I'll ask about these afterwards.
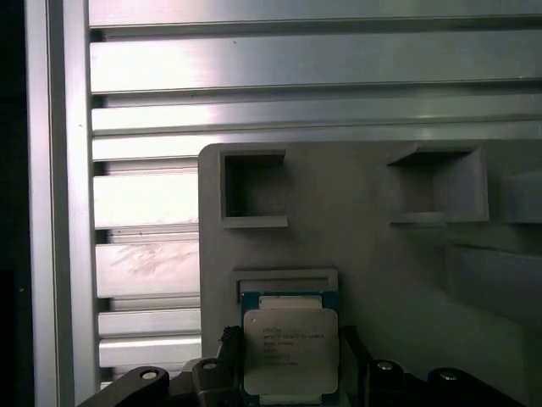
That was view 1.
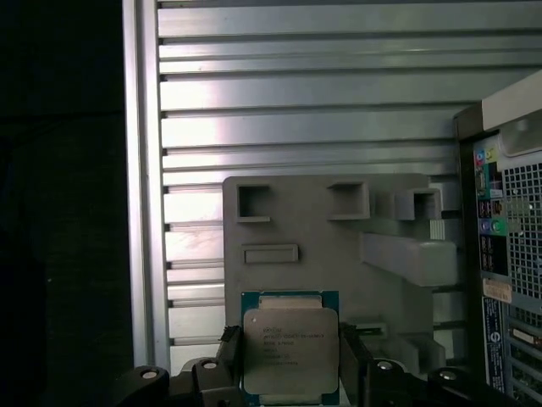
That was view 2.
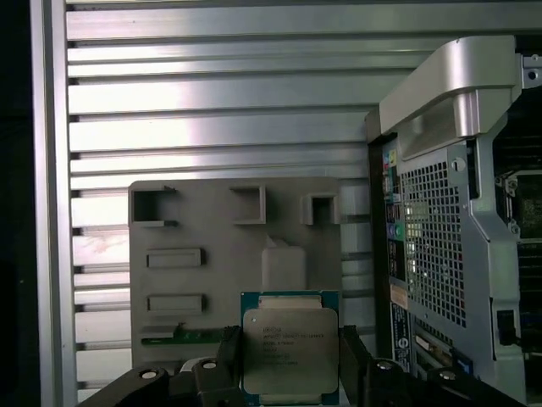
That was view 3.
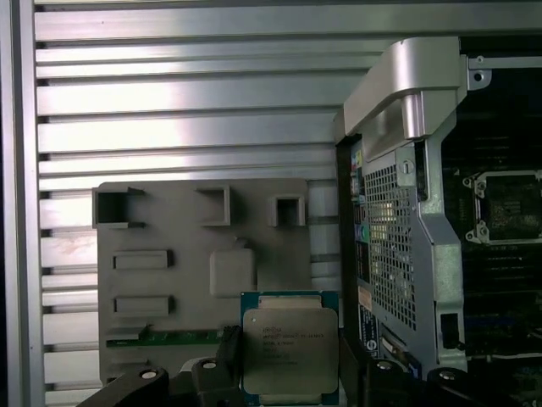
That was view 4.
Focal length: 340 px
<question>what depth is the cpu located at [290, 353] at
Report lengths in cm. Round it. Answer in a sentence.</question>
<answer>Measured from the camera, the cpu located at [290, 353] is 15 cm away.</answer>
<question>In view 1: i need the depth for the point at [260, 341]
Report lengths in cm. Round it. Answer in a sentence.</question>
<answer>Looking through the camera, the point at [260, 341] is about 15 cm away.</answer>
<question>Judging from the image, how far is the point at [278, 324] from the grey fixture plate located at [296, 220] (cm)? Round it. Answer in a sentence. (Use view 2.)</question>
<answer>Taking depth into account, the point at [278, 324] and the grey fixture plate located at [296, 220] are 21 cm apart.</answer>
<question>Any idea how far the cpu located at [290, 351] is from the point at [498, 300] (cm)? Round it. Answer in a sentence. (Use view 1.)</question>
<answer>The distance separating the cpu located at [290, 351] and the point at [498, 300] is roughly 10 cm.</answer>
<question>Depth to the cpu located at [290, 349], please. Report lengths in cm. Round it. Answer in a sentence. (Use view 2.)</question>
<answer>The cpu located at [290, 349] is at a depth of 15 cm.</answer>
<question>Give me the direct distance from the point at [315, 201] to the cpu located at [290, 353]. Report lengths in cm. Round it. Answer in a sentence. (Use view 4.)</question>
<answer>A straight line from the point at [315, 201] to the cpu located at [290, 353] would be 22 cm long.</answer>
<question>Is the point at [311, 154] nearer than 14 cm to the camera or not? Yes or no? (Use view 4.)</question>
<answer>no</answer>
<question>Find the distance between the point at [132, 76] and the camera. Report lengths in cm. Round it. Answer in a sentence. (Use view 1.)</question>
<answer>Along the camera's viewing axis, the point at [132, 76] is 20 cm out.</answer>
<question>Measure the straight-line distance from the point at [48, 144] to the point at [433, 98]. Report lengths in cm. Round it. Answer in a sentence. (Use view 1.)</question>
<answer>Taking depth into account, the point at [48, 144] and the point at [433, 98] are 23 cm apart.</answer>
